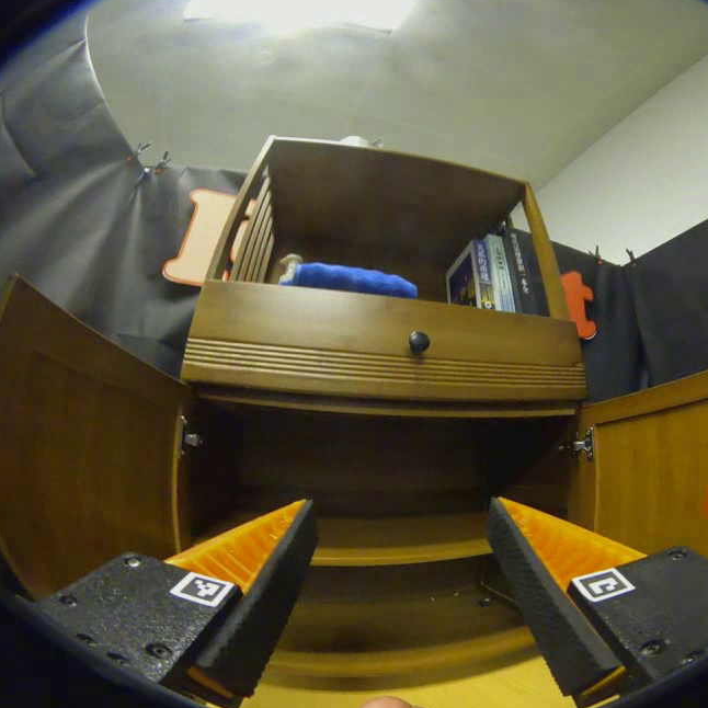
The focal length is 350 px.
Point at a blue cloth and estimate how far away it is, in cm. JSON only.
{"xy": [326, 276], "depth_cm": 45.8}
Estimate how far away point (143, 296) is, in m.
0.65
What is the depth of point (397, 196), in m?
0.73
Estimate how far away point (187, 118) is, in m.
1.24
